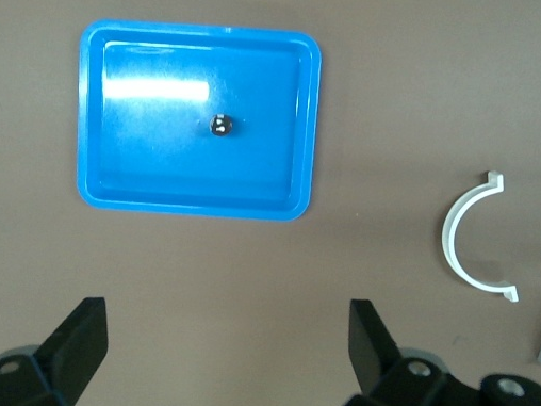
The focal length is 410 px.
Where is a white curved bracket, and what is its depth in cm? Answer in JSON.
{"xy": [495, 178], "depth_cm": 59.6}
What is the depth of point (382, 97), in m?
0.601
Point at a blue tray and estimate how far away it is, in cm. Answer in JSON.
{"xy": [197, 114], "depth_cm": 60.2}
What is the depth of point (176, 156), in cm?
60.8
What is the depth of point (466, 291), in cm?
63.5
